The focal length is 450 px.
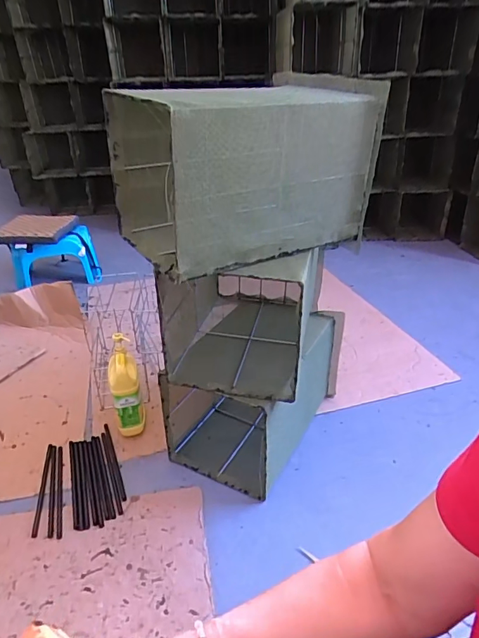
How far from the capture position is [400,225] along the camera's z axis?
94.48 inches

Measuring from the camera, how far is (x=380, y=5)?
6.504 feet

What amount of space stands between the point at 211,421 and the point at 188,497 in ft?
0.754

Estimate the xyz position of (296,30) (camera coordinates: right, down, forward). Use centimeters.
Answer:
(29.5, -150.5, 233.9)

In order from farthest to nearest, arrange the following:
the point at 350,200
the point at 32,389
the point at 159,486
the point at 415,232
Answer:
1. the point at 415,232
2. the point at 32,389
3. the point at 159,486
4. the point at 350,200

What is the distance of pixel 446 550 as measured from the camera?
33.4 cm

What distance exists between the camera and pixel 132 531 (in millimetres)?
936

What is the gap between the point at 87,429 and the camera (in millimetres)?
1194

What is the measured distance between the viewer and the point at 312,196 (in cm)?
81.5

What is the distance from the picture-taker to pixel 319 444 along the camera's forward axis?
44.40 inches

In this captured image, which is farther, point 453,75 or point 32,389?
point 453,75

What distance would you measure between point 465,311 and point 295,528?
1200mm

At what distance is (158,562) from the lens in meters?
0.873

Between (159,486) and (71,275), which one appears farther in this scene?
(71,275)

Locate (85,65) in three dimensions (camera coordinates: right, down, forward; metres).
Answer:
(-0.747, -1.228, 2.176)

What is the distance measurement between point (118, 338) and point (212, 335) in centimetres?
26.4

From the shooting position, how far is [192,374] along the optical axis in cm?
103.5

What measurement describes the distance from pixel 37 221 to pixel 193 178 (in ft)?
4.481

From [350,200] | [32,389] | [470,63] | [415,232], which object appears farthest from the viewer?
[415,232]

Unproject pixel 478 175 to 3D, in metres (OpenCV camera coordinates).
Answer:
(1.169, -0.703, 2.202)

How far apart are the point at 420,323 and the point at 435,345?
16.0cm

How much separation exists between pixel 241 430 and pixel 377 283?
3.436 ft
